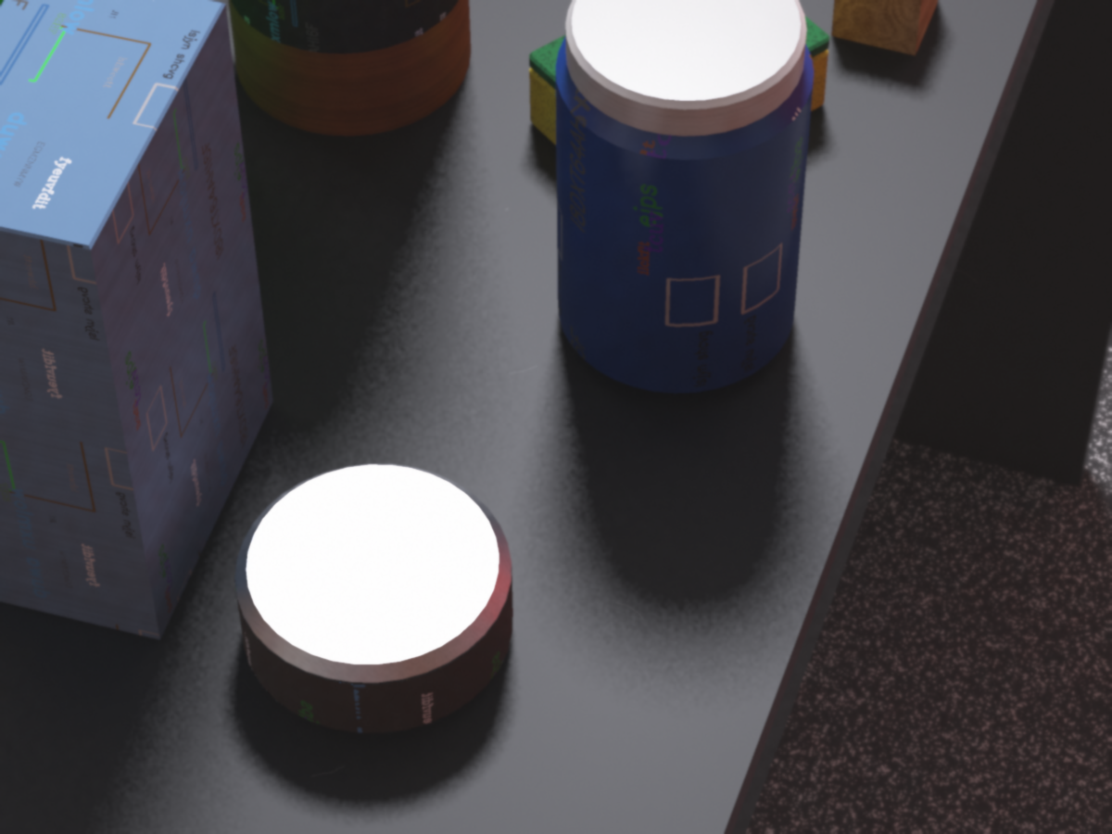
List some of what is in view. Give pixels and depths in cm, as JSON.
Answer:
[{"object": "can", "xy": [375, 599], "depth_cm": 90.9}]

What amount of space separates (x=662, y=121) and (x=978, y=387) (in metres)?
1.141

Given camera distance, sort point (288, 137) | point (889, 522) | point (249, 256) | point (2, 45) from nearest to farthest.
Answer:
point (2, 45), point (249, 256), point (288, 137), point (889, 522)

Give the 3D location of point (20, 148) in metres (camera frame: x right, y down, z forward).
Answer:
(-0.149, -0.075, 0.833)

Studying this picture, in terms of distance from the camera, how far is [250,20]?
106.9 centimetres

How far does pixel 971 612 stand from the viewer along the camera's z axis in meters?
1.991

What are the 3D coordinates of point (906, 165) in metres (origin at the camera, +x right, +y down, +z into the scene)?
(0.126, -0.091, 1.079)

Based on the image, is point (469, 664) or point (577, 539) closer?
point (469, 664)

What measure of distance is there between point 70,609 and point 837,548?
0.245 m

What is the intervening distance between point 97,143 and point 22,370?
0.072 m

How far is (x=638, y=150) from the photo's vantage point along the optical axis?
0.920m

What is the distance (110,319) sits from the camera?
83.5cm

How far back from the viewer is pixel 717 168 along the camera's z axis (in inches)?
36.33

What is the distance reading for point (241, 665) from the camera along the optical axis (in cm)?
93.6

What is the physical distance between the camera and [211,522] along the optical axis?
0.968 m

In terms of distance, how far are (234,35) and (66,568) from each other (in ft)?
0.825

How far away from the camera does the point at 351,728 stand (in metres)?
0.912

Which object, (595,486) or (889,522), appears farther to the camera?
(889,522)
